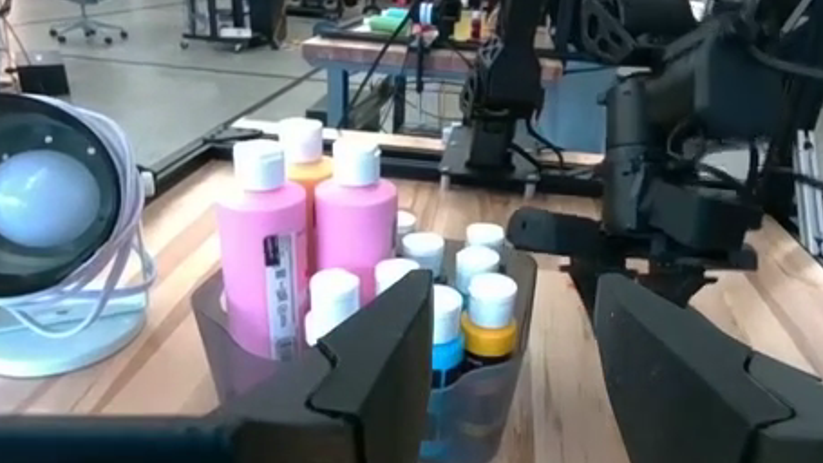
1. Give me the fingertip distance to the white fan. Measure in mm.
around 345 millimeters
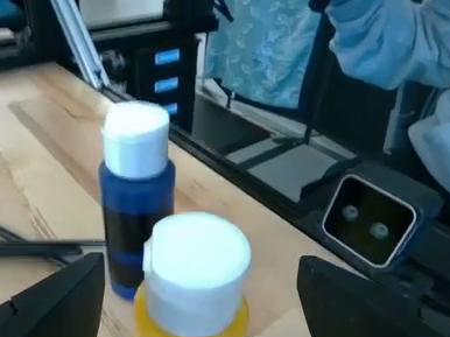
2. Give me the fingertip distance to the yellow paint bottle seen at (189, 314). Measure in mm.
around 20 millimeters
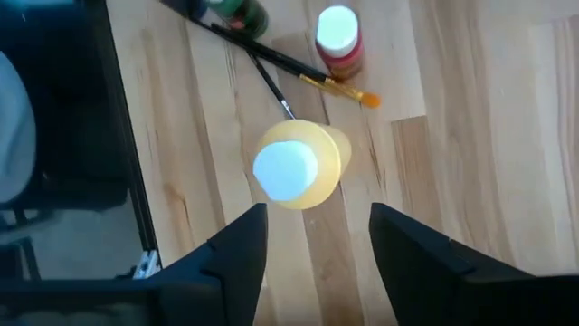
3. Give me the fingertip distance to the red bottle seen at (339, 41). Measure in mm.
around 124 millimeters
